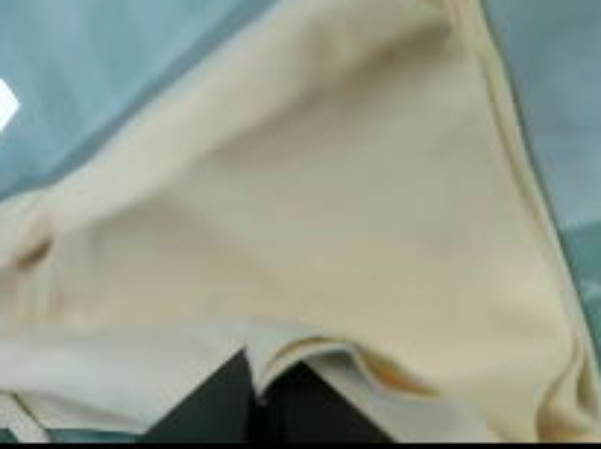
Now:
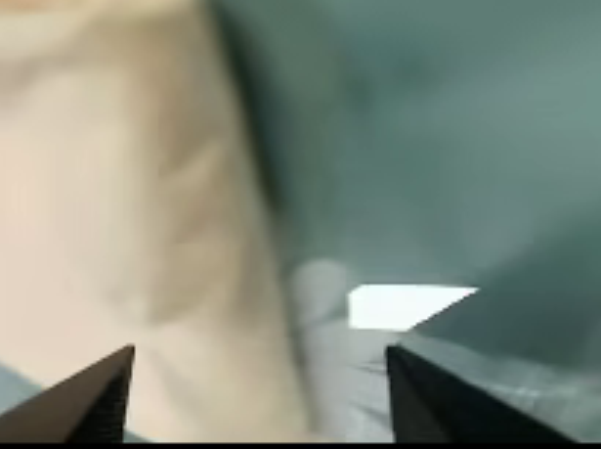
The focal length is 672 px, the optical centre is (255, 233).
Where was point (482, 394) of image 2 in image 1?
on the gripper
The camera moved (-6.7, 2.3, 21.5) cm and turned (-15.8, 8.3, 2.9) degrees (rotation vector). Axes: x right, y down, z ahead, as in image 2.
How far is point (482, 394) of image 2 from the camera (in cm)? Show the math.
In image 1: it moves with the camera, so can't triangulate
Depth: about 15.5 cm
